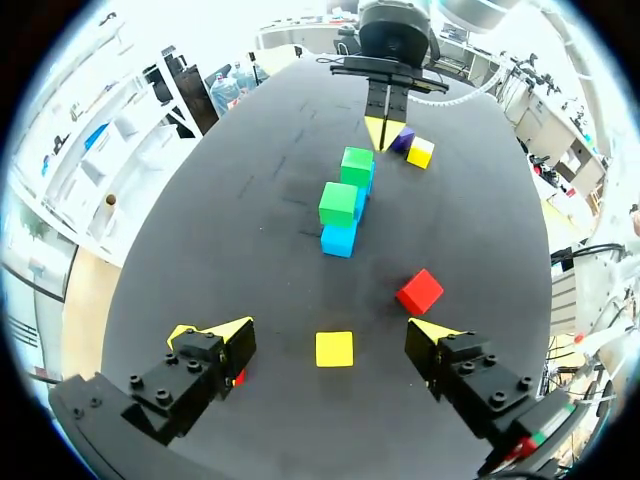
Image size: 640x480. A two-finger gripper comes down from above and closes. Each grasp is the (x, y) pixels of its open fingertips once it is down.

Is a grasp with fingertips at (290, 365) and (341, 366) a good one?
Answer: No

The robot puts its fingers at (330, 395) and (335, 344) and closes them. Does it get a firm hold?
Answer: No

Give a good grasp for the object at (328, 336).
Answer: [[307, 347], [362, 346]]

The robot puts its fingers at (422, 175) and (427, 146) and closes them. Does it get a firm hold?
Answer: Yes

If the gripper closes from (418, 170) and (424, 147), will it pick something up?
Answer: Yes

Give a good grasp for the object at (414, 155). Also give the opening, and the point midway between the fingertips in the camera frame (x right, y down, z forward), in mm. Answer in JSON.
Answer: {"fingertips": [[401, 155], [432, 166]], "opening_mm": 48, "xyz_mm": [126, -120, 266]}

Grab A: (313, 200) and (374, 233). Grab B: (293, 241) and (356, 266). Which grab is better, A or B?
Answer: A

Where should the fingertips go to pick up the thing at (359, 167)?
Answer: [[319, 195], [367, 206]]

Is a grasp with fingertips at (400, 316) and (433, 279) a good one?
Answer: Yes

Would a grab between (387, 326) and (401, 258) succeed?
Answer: No

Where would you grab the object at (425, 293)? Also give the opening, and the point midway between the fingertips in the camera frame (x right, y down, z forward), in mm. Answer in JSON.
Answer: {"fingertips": [[411, 330], [420, 262]], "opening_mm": 71, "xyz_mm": [88, 51, 195]}

